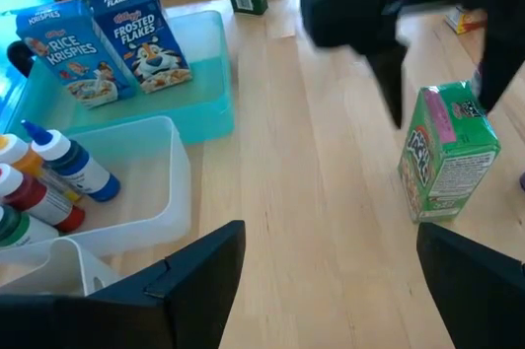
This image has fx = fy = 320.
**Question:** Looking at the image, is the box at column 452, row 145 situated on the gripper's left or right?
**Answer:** Right.

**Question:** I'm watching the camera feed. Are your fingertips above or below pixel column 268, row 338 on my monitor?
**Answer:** Above.

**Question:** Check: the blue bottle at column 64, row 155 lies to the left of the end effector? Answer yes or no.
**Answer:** Yes.

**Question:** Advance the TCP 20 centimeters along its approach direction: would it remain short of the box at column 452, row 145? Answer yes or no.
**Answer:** No.

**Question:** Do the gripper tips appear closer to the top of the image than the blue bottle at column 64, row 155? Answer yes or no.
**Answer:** No.

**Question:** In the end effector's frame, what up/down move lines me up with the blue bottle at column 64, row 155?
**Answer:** 27 millimeters down.

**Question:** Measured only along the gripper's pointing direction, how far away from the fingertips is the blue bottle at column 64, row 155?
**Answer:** Approx. 198 millimeters.

